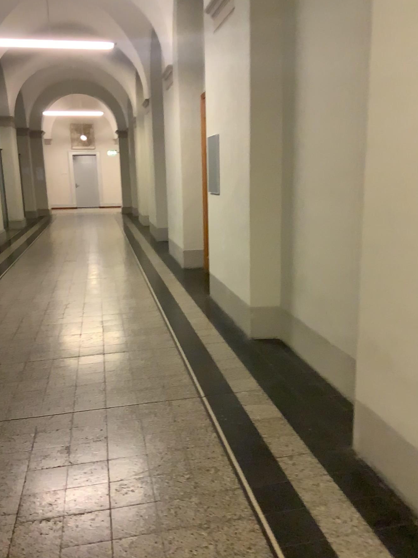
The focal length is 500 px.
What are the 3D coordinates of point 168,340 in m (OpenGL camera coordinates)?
(-0.34, -0.54, -4.34)

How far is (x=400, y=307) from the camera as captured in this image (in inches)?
84.8

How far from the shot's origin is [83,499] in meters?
2.27

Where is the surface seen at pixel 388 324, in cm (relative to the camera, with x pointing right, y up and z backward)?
(81, -20, -227)

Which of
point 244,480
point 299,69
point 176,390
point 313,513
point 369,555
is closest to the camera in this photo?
point 369,555

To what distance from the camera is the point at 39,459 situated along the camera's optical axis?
8.55 ft

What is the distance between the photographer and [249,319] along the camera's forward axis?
4.51 metres

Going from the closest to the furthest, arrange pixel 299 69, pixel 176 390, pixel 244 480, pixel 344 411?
pixel 244 480 < pixel 344 411 < pixel 176 390 < pixel 299 69

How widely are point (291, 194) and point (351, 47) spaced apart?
1388 mm

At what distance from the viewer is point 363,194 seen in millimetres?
2350

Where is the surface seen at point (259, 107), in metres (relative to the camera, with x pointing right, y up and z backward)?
(0.40, 1.38, -4.01)

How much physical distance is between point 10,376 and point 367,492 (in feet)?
8.56

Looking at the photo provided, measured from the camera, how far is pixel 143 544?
2.00 m

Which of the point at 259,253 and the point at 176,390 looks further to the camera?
the point at 259,253

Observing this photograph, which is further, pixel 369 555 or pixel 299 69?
pixel 299 69

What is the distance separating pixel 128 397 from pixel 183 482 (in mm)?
1017

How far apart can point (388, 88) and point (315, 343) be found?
203 centimetres

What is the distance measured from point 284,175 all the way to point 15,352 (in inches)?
106

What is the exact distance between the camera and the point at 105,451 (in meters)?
2.65

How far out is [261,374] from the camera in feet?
12.0

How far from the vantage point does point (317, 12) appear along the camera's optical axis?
10.9 feet

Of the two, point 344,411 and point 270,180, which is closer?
point 344,411

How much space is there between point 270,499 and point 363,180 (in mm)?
1527
